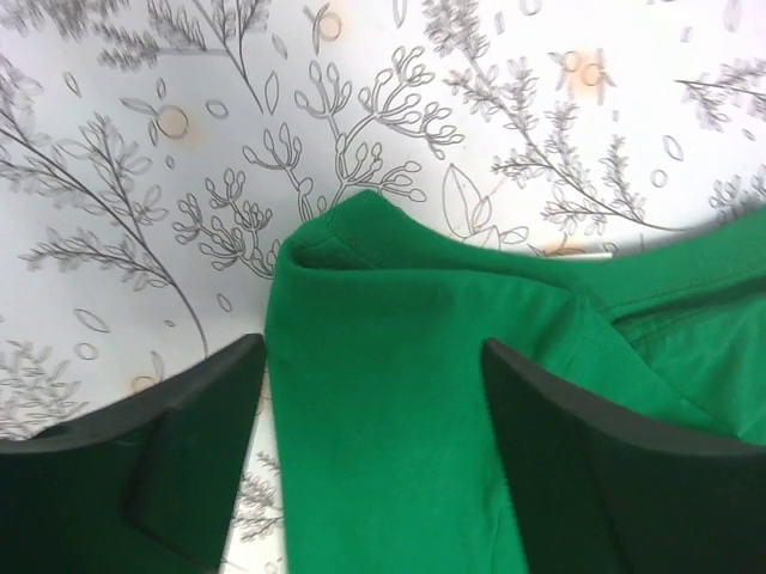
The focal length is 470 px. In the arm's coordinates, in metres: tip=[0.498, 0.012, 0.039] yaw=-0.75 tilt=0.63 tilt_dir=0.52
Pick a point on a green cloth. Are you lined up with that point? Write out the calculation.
Green cloth: at (384, 307)
Going straight down, the gripper lands at: (360, 330)
Gap right in the image ≈ 0.007 m
Gap up in the image ≈ 0.008 m
Image right, in the arm's axes = (cos(yaw), sin(yaw)) = (cos(-0.75), sin(-0.75)) = (0.732, -0.682)
Image up, in the arm's axes = (-sin(yaw), cos(yaw)) = (0.682, 0.732)
Move = gap right × image right + gap up × image up = 0.007 × (0.732, -0.682) + 0.008 × (0.682, 0.732) = (0.011, 0.001) m
Goal = tip + move = (0.498, 0.012) + (0.011, 0.001) = (0.509, 0.013) m
Distance to move = √(0.011² + 0.001²) = 0.011 m
Lined up (within 0.02 m)? 0.011 < 0.02, so yes
